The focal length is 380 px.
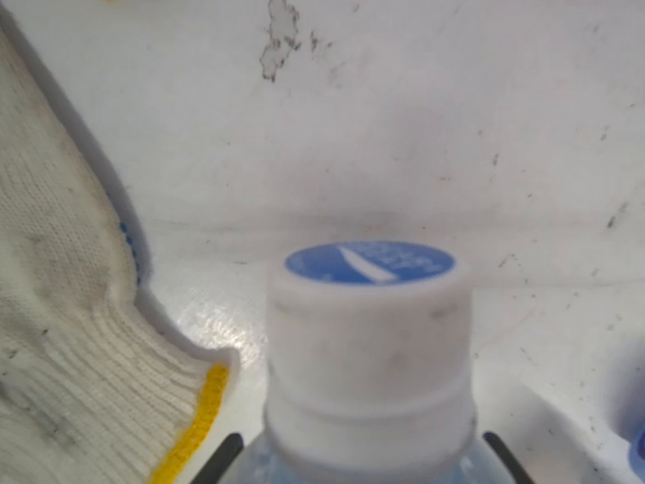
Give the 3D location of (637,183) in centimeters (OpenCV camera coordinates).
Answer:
(10.9, -1.9, 12.1)

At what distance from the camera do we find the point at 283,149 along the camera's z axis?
0.413 ft

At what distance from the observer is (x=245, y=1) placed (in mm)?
120

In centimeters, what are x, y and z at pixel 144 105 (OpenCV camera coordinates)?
(-5.5, -4.0, 12.6)

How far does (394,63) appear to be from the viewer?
0.12 metres

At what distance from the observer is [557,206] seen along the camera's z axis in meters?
0.12

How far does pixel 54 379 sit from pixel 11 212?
0.05m

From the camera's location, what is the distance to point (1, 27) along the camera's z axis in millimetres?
124

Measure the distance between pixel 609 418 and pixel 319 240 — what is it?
127 millimetres

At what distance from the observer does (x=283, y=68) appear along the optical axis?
0.12 meters

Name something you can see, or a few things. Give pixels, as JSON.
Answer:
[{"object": "clear white-capped bottle", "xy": [367, 340]}]

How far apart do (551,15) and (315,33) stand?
7.6cm

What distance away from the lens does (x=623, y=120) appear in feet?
0.39

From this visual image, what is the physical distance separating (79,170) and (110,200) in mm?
12

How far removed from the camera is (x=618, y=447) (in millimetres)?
136
